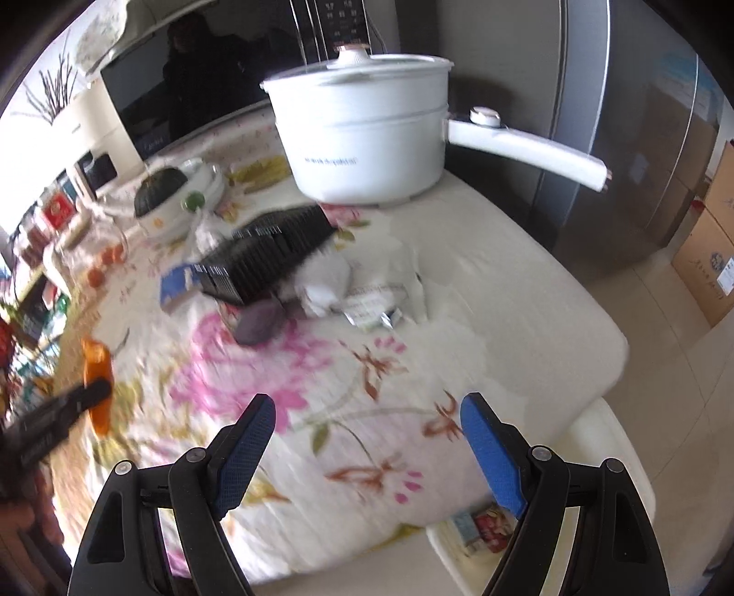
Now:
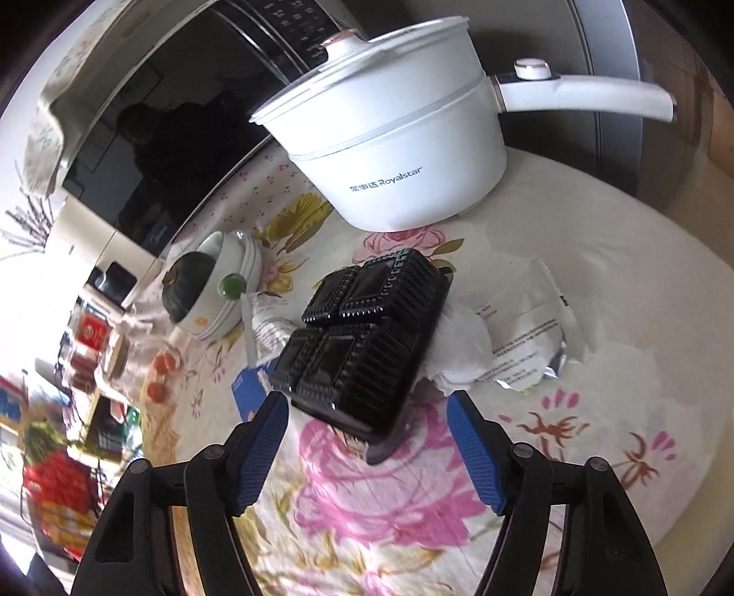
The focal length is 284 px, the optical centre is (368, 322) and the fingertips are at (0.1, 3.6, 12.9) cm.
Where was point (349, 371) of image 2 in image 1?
[242, 253]
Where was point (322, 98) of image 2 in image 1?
[311, 90]
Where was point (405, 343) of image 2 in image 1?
[284, 253]
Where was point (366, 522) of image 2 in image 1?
[220, 398]
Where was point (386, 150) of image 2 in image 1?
[338, 139]
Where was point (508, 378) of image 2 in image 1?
[353, 313]
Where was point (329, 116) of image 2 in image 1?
[310, 104]
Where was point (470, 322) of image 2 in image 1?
[336, 261]
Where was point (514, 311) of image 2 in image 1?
[375, 269]
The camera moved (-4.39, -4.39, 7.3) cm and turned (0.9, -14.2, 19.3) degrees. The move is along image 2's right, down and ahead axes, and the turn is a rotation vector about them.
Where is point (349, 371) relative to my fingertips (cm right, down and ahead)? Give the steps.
Match in image 1: (242, 253)
Lens distortion: small
Corrected for the turn = (242, 253) rotated by (-0.9, 14.2, -19.3) degrees = (305, 294)
Disparity in y = 294 - 371 = -77 px
Pixels from centre = 294 - 322 = -28 px
Depth = (focal length * move down - pixels from centre * move ahead) / disparity = (284 * (-4.39) - (-28) * 7.3) / (-77) = (-1246.76 - (-204.4)) / (-77) = -1042.36 / (-77) = 13.5 cm
Right of the camera = (x - centre x) * depth / focal length = (349 - 368) * 13.5 / 284 = -0.9 cm
Down from the camera = (y - centre y) * depth / focal length = (371 - 322) * 13.5 / 284 = 2.3 cm
Offset = (right, down, depth) - fingertips = (-0.9, 2.3, 13.5) - (0.1, 3.6, 12.9) = (-1.0, -1.3, 0.6) cm
Would the fingertips close on that exact spot? maybe
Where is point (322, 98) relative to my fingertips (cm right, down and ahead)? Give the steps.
Match in image 1: (311, 90)
Lens distortion: too large to triangulate
Depth ~ 14.5 cm
Right of the camera ~ -3.1 cm
Down from the camera ~ -15.1 cm
Offset = (right, down, depth) - fingertips = (-3.1, -15.1, 14.5) - (0.1, 3.6, 12.9) = (-3.2, -18.7, 1.6) cm
Would the fingertips close on that exact spot? no
